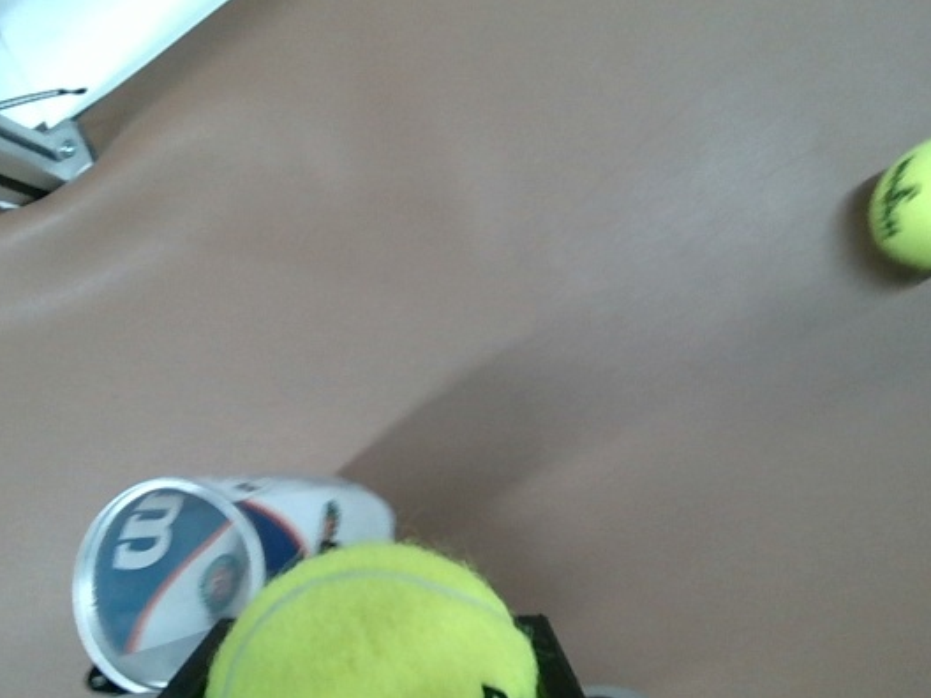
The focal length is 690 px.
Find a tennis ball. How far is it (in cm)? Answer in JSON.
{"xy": [374, 681], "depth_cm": 10.9}
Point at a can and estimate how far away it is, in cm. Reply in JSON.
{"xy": [182, 550], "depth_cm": 25.4}
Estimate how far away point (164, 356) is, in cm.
46.2
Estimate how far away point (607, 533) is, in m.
0.428
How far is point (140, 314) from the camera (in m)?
0.463
